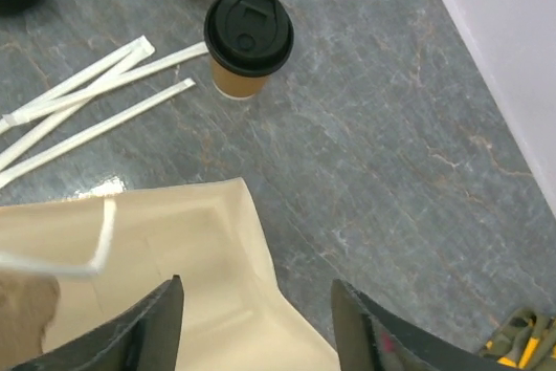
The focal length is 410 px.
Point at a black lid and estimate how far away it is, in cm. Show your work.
Pixel: (248, 31)
Edge pixels: (211, 52), (287, 14)
Apparent size = sqrt((287 - 211)^2 + (52 - 14)^2) = 85 px
Physical size: about 8.2 cm
Depth = focal length * physical size / apparent size = 410 * 8.2 / 85 = 39.6 cm
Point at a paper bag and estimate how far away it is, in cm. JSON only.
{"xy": [214, 242], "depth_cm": 42.8}
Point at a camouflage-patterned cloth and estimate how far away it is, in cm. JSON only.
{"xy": [534, 342], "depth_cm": 50.5}
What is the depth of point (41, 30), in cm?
44.8
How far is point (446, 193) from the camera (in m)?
0.531
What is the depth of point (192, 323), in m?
0.418
